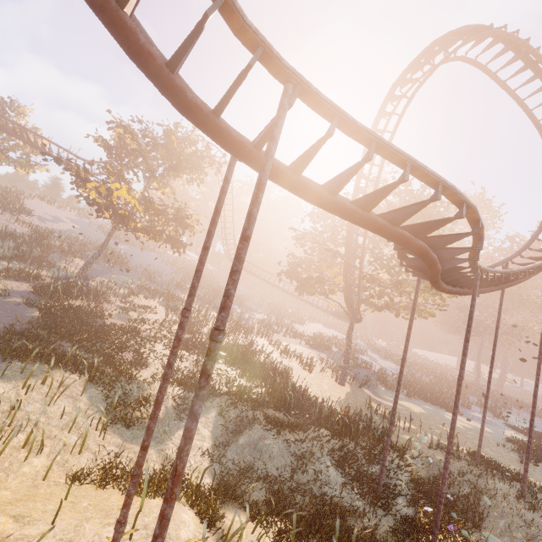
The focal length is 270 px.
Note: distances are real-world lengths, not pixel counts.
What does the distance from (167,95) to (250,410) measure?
511 inches

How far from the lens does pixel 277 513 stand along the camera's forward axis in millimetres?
9125

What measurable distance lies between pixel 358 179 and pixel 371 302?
53.1ft

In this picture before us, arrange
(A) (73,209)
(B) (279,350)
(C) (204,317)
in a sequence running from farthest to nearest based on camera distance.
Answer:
1. (A) (73,209)
2. (B) (279,350)
3. (C) (204,317)

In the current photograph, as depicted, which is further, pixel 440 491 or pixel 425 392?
pixel 425 392

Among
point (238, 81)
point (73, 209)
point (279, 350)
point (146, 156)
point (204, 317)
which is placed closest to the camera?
point (238, 81)

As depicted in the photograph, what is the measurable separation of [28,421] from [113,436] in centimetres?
271

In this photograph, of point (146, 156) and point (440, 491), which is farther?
point (146, 156)

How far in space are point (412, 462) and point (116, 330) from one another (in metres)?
18.5

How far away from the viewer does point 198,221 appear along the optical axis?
2561cm

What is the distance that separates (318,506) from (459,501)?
7.38 meters

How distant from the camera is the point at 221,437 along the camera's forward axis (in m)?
12.0

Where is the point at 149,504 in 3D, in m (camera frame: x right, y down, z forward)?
(-3.26, 6.27, 7.28)

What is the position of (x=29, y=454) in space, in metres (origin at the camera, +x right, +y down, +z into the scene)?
(-7.15, 5.42, 8.02)

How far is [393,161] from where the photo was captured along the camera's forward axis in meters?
5.18

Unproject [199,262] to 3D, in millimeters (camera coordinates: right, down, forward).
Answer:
(-1485, -167, 5625)

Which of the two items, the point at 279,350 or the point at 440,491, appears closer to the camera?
the point at 440,491

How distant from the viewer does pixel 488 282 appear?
38.6 feet

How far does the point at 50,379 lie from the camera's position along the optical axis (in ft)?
35.7

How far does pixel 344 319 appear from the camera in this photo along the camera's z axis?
39.7 meters

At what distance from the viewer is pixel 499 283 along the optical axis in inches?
502

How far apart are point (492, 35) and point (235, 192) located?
55.7 metres

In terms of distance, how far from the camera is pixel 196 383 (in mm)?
13758
